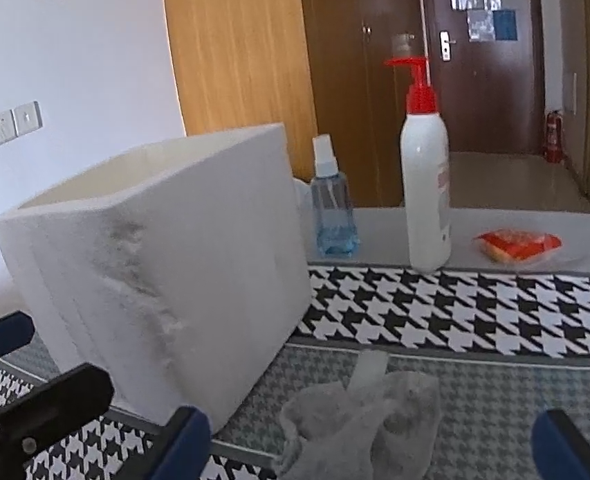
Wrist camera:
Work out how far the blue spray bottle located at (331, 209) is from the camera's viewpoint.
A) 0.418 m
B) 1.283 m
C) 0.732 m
A

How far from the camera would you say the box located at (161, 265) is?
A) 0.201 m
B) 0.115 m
A

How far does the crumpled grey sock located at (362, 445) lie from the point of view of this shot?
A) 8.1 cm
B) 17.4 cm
B

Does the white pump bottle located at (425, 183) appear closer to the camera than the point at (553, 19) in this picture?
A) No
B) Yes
B

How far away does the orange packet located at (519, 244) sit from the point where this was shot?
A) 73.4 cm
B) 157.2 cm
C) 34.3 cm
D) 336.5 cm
C

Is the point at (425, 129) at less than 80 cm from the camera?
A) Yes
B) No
A

